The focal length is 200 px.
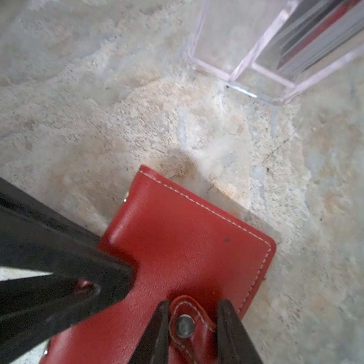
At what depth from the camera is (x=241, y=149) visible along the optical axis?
0.379 feet

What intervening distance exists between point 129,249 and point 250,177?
0.239 ft

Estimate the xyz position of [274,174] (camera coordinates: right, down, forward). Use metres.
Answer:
(0.051, -0.003, 0.110)

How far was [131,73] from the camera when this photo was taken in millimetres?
135

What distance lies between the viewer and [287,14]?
0.237ft

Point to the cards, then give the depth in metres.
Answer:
(320, 38), 0.074 metres

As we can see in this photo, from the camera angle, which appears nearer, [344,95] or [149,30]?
[344,95]

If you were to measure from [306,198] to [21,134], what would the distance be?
0.177 metres

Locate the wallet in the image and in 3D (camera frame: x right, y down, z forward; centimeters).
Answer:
(186,240), at (0.2, 2.7, 9.8)

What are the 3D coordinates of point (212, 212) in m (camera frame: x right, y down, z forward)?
(0.015, 0.014, 0.099)

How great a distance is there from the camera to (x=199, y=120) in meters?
0.122

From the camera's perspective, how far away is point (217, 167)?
11.6cm

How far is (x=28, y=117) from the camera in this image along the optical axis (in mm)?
142

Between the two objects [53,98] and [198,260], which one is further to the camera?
[53,98]

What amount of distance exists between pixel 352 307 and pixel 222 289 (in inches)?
2.67

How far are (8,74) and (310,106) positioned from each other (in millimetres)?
193

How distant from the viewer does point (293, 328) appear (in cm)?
9.6

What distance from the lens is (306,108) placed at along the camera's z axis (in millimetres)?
113

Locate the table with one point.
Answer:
(353,188)

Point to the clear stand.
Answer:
(241, 78)
